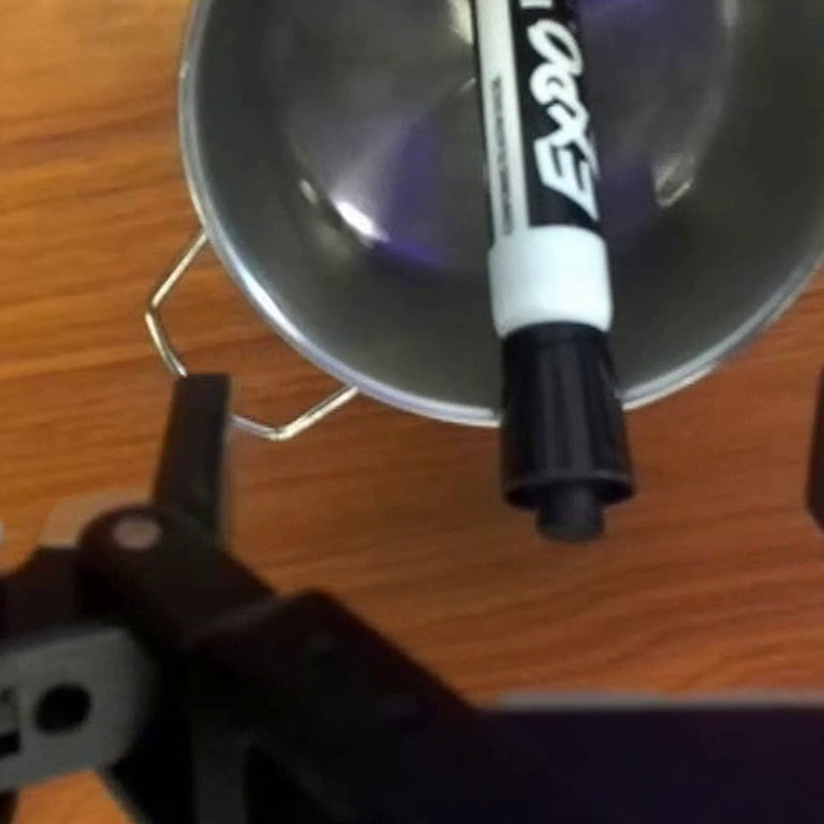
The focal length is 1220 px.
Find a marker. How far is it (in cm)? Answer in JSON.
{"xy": [528, 65], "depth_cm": 17.6}
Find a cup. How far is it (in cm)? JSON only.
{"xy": [253, 80], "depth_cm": 22.2}
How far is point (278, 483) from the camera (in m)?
0.269
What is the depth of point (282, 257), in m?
0.206
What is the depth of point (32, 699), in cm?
10.3
